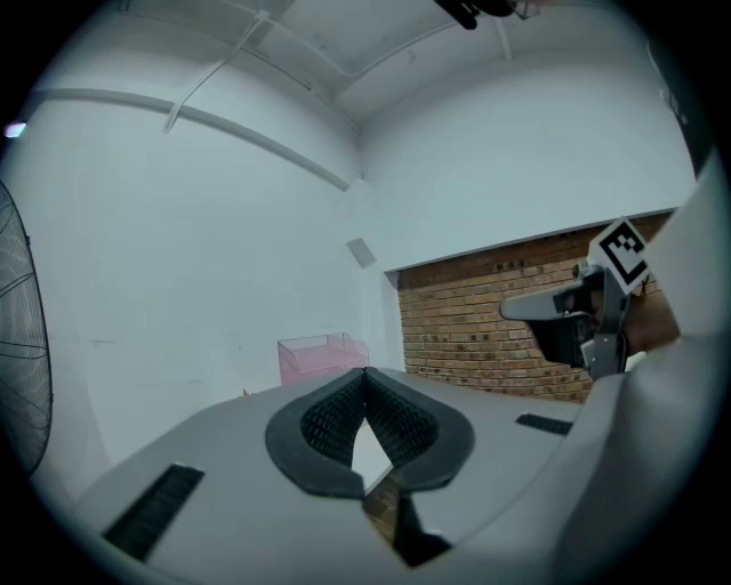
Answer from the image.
Input: Report the depth value at the spot at pixel 460,326. Answer in centimetres. No need to be exact.
Output: Roughly 98 centimetres.
Input: How far into the scene is the spot at pixel 372,179, counting from the camera in centimetres? No need to be exact.
Output: Roughly 129 centimetres.
Input: Camera distance of the spot at pixel 432,326 in centimetres? No need to be exact.
Output: Roughly 110 centimetres.
Input: Distance between the spot at pixel 376,173 and the spot at pixel 305,215 please
Answer in centimetres. No need to be exact.
Output: Roughly 77 centimetres.
